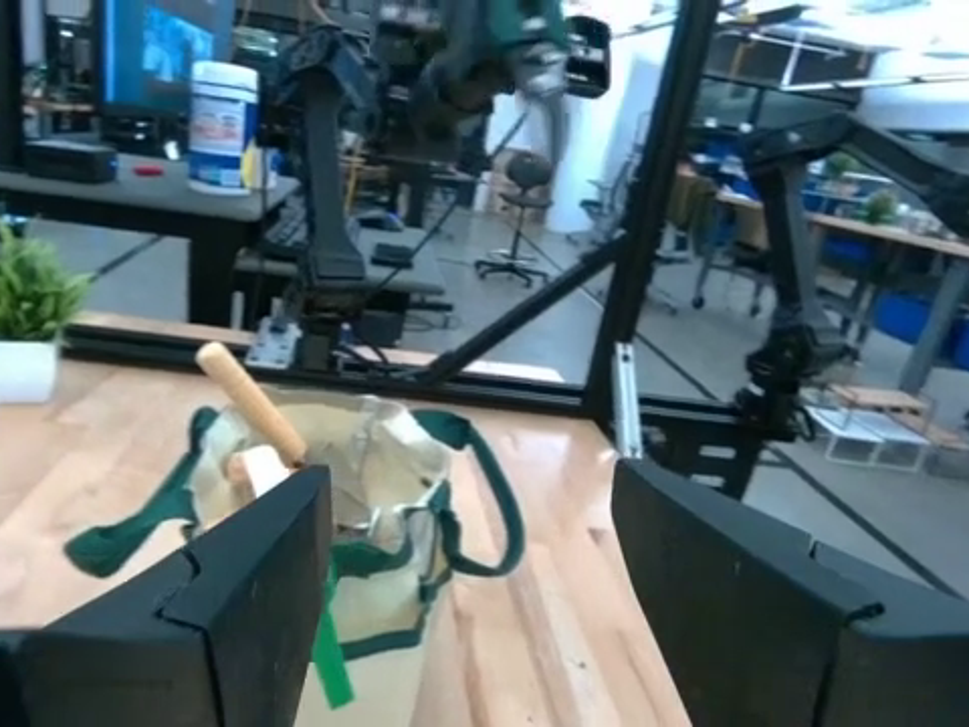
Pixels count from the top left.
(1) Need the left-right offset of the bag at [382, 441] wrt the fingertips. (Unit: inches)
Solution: left 1.0 in
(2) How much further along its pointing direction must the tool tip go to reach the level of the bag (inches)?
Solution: 10.7 in
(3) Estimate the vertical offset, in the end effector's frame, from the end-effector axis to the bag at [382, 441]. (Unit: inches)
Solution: down 5.0 in
